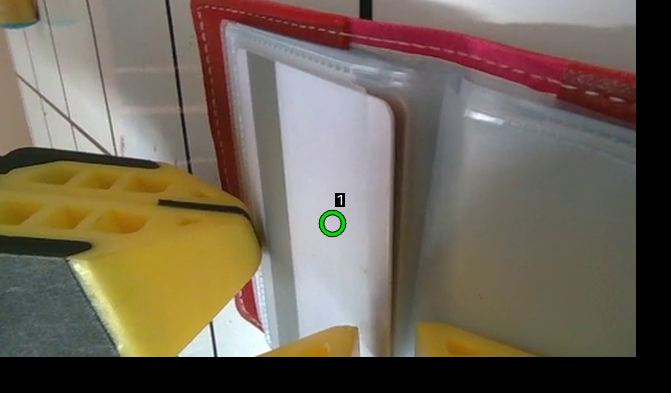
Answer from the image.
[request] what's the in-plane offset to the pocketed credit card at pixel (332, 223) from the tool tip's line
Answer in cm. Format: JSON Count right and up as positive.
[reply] {"right_cm": -1.1, "up_cm": 1.8}
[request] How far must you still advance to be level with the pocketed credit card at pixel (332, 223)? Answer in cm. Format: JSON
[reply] {"result_cm": 1.6}
